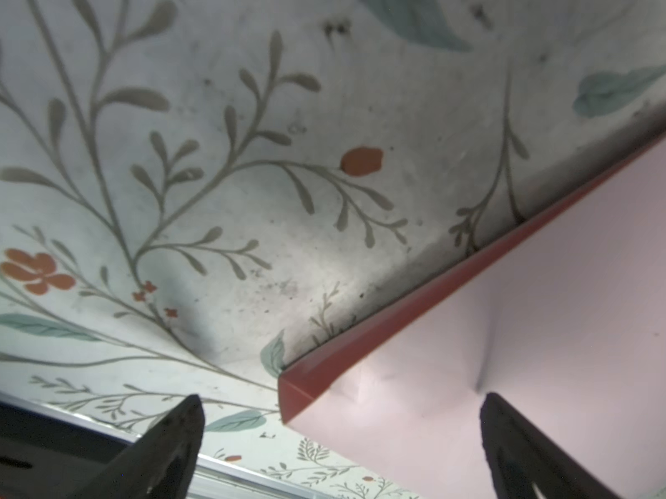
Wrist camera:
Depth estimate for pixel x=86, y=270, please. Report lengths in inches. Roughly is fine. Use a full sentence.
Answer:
Pixel x=86, y=270 is at a depth of 3 inches.
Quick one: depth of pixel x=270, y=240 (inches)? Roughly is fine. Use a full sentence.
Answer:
Pixel x=270, y=240 sits 3 inches from the camera.
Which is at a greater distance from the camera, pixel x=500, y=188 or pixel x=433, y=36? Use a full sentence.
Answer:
Of pixel x=500, y=188 and pixel x=433, y=36, the camera is farther from pixel x=500, y=188.
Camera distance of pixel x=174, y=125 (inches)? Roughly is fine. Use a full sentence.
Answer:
The camera sees pixel x=174, y=125 at a depth of 3 inches.
